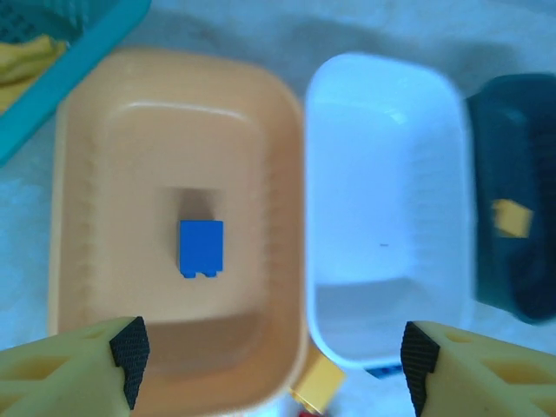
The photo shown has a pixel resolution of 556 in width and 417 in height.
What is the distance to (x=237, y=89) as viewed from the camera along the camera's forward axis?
0.260m

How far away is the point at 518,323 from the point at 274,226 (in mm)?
339

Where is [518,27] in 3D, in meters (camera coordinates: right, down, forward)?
(0.312, -0.234, 0.429)

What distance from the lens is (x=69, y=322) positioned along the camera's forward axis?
22.2 centimetres

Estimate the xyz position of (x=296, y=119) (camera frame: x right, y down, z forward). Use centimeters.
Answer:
(1.8, -6.9, 25.6)

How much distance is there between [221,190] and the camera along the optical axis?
29.3cm

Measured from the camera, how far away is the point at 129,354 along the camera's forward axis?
8.3cm

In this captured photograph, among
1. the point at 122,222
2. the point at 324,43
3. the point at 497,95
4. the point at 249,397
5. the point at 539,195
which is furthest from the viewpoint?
the point at 539,195

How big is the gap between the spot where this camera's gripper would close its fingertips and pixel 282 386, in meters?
0.169

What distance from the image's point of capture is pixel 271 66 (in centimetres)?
31.6

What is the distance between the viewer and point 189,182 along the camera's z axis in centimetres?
28.5

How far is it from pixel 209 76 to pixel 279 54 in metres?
0.102

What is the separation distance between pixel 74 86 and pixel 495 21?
1.574ft

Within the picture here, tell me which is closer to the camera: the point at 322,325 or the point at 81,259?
the point at 81,259

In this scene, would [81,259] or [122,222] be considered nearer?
[81,259]

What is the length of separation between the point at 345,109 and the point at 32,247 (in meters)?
0.288

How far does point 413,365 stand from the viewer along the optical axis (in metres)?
0.088

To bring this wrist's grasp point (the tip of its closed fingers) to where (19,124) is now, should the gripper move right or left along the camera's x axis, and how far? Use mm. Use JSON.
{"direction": "left", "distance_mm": 124}

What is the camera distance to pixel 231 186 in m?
0.296

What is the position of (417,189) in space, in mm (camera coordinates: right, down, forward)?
(151, -23, 355)

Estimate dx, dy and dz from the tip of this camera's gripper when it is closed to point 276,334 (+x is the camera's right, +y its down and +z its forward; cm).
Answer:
(0.3, 6.4, 17.7)

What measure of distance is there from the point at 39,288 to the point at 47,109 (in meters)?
0.146

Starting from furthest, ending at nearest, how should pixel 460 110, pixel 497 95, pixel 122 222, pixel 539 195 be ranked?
1. pixel 539 195
2. pixel 497 95
3. pixel 460 110
4. pixel 122 222

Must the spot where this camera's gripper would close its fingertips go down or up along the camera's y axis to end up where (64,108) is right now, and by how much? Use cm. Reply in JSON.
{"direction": "up", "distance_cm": 9.5}

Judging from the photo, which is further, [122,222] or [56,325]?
[122,222]

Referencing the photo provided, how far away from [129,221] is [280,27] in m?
0.224

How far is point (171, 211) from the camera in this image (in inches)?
10.99
